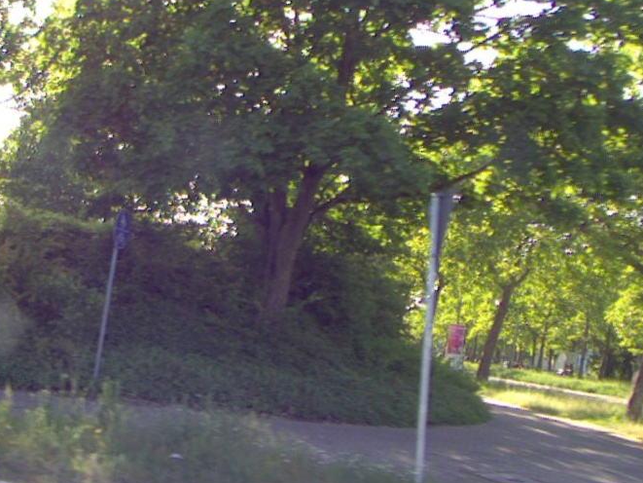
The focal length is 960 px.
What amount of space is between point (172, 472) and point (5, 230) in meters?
10.2

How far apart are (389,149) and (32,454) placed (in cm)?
685

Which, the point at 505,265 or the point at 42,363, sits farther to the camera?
the point at 505,265

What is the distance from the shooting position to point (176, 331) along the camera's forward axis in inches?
685

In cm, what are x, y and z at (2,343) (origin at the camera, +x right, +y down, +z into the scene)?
(-520, 157, 1510)

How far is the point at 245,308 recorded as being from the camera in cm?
2030

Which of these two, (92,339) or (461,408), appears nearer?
(92,339)

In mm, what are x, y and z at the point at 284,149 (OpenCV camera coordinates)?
(-553, -1235, 13840)

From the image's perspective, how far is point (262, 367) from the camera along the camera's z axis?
56.0 ft

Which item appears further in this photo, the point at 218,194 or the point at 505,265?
the point at 505,265

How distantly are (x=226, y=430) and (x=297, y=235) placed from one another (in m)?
8.99

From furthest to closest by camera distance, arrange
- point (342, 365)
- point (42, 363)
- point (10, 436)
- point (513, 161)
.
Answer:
point (342, 365), point (513, 161), point (42, 363), point (10, 436)

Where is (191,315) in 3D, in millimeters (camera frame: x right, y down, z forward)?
(-2431, 1307, 17901)

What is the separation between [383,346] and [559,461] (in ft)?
20.5

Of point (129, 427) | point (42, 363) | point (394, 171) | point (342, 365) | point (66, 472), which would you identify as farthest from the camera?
point (342, 365)

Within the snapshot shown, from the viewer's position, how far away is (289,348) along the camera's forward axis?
18845 millimetres

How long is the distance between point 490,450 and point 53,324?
7.38 m

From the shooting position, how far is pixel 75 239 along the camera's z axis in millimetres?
19944

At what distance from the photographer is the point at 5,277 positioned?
14890 mm

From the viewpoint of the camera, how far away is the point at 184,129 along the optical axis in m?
13.9

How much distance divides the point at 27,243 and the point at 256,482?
27.5 feet

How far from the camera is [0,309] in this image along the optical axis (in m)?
15.6

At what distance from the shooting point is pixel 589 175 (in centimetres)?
1586
